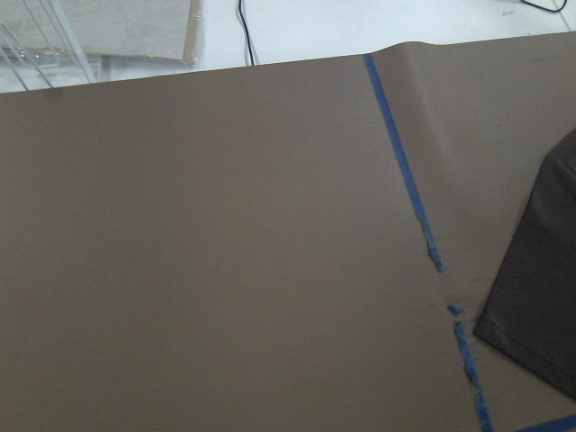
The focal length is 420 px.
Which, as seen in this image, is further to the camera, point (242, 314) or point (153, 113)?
point (153, 113)

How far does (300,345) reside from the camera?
35.4cm

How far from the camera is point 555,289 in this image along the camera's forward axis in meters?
0.39

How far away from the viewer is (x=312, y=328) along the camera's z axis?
14.17 inches

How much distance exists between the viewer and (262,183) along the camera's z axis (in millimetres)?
406

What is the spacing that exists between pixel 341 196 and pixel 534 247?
194 millimetres

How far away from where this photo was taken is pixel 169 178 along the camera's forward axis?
398 millimetres

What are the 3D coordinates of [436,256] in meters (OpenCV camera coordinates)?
(0.139, 0.036, 0.395)

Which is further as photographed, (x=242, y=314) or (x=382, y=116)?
(x=382, y=116)

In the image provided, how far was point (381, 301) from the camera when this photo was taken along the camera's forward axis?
374mm

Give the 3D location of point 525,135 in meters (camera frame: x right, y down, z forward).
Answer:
(0.258, -0.091, 0.456)

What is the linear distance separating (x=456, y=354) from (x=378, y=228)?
130 millimetres

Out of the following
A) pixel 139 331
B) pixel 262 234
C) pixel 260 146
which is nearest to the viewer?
pixel 139 331

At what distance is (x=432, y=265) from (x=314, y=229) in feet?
0.38

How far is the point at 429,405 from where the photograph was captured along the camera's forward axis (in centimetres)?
34.6

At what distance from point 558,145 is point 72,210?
1.643 ft

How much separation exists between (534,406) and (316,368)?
0.19 metres

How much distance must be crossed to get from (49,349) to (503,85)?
0.53 m

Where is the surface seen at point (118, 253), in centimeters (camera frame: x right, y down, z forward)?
(-14.9, 3.1, 36.8)

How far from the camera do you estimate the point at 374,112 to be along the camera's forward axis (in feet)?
1.47

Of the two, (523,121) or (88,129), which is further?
(523,121)

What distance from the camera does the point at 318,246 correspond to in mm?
388

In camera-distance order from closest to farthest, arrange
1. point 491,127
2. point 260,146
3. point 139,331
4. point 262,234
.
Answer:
point 139,331
point 262,234
point 260,146
point 491,127
